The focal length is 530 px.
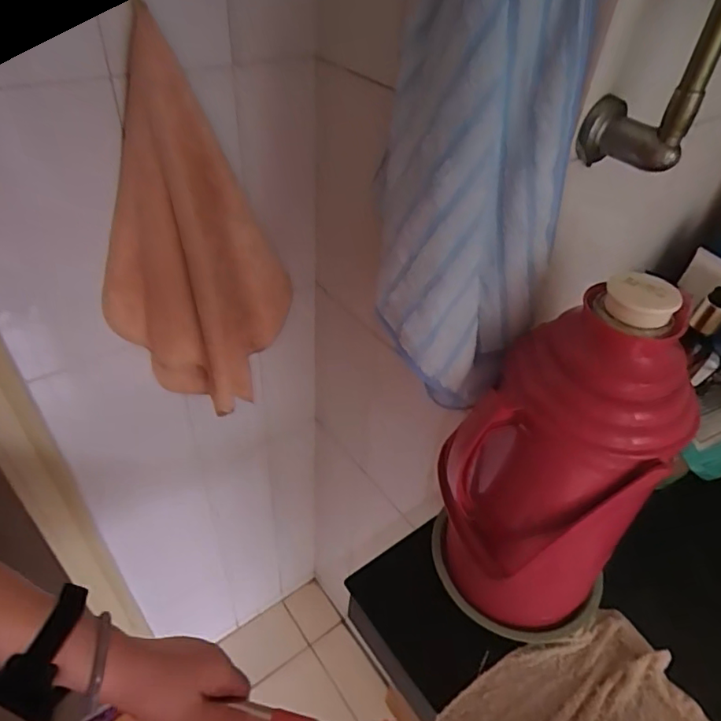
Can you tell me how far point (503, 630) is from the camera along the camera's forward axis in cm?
55.2

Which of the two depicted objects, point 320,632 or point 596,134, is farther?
point 320,632

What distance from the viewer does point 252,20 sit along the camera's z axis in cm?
51.8

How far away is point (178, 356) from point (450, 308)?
371 millimetres

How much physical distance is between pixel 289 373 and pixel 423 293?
50.8 centimetres

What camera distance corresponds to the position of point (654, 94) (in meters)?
0.40

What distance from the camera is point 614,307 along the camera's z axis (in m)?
0.37

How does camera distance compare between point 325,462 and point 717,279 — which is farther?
point 325,462

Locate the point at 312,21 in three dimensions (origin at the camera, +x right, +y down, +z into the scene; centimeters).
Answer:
(-4.2, -29.3, 45.5)

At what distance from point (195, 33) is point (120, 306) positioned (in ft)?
0.98

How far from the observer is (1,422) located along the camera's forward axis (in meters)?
0.60

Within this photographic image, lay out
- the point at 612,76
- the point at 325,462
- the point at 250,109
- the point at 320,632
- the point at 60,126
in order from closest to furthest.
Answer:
the point at 612,76 → the point at 60,126 → the point at 250,109 → the point at 325,462 → the point at 320,632

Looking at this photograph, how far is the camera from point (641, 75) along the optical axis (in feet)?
1.24

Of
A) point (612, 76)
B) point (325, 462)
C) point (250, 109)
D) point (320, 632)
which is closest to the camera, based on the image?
point (612, 76)

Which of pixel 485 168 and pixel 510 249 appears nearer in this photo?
pixel 485 168

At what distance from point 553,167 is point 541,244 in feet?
0.19

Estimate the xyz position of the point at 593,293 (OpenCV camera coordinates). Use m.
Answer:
(0.174, -0.050, 0.393)

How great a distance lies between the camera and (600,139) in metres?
0.38

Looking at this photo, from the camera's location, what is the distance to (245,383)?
740mm

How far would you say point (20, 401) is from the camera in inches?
23.58

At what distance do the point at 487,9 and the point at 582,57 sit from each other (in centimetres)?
7.7

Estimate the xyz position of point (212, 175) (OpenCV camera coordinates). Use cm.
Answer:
(-14.3, -17.9, 51.1)

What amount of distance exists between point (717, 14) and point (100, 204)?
0.55 m
